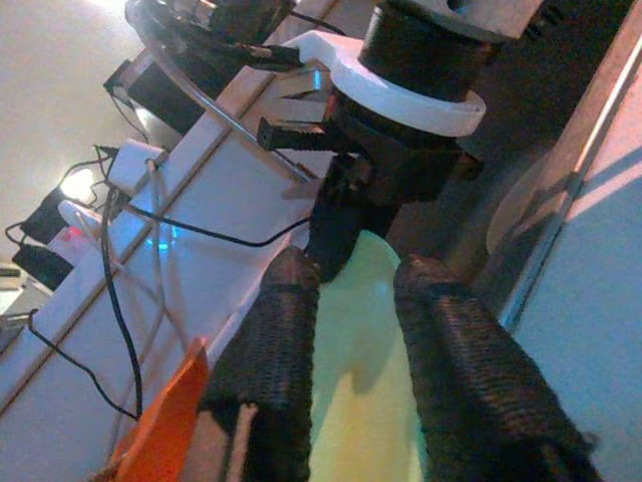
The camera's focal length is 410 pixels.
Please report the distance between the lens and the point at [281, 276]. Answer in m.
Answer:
approx. 0.082 metres
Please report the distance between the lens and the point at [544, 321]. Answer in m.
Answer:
approx. 0.128 metres
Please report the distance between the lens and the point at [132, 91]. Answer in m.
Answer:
approx. 0.642 metres
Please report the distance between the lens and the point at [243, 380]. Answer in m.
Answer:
approx. 0.060 metres
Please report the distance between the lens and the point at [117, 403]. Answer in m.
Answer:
approx. 0.506 metres
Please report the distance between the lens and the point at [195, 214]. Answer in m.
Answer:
approx. 0.556 metres
